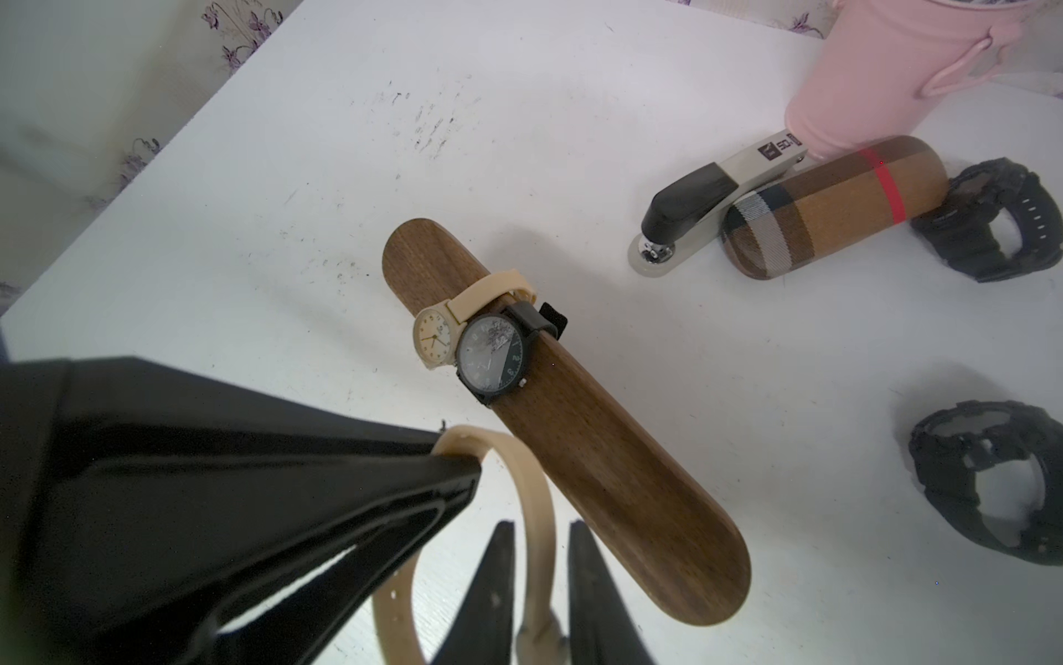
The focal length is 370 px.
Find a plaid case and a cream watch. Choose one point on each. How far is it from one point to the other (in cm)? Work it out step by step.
Plaid case: at (880, 185), depth ≈ 26.0 cm
Cream watch: at (440, 322), depth ≈ 20.5 cm
Difference in the image plane ≈ 30.6 cm
Depth difference = 26.0 - 20.5 = 5.5 cm
Straight-line distance = √(difference in the image plane² + depth difference²) = √(30.6² + 5.5²) = 31.1 cm
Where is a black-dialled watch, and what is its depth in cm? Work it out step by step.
Location: (493, 354)
Edges: (468, 388), (533, 305)
Size in the image = √((533 - 468)² + (388 - 305)²) = 105 px
Actual size ≈ 5.4 cm
Distance from the camera = focal length · actual size / size in the image = 370 · 5.4 / 105 = 19.0 cm
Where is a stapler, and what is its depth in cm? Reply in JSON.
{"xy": [688, 206], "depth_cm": 24.7}
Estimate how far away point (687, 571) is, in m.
0.162
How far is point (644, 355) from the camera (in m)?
0.278
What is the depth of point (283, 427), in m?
0.075
